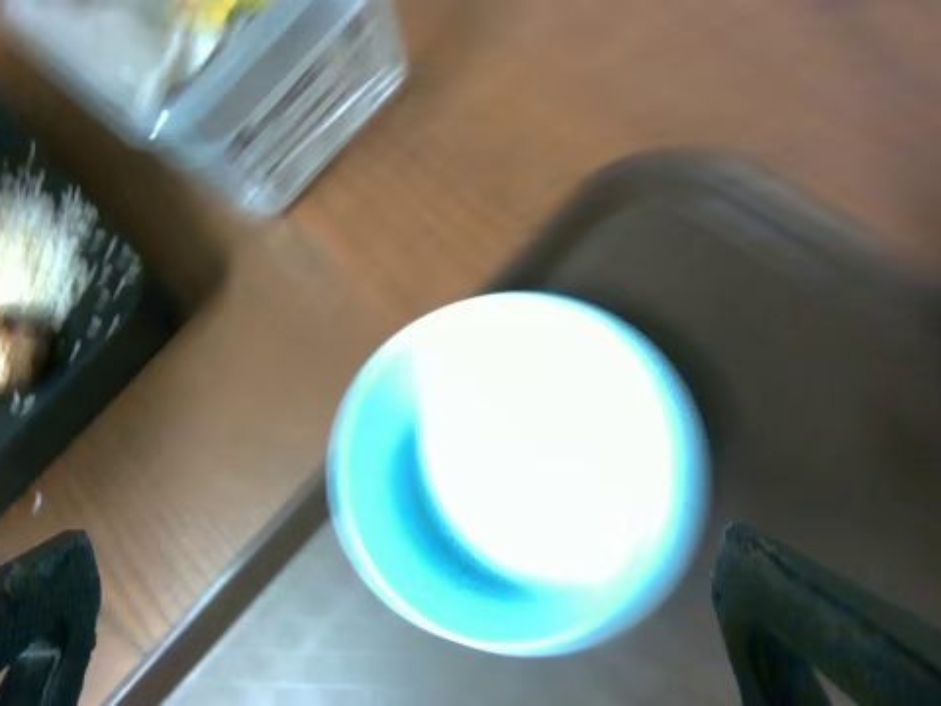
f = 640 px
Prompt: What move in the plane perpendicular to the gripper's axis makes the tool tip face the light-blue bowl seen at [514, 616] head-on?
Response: right by 37 millimeters / down by 106 millimeters

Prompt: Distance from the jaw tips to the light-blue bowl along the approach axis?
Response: 92 millimeters

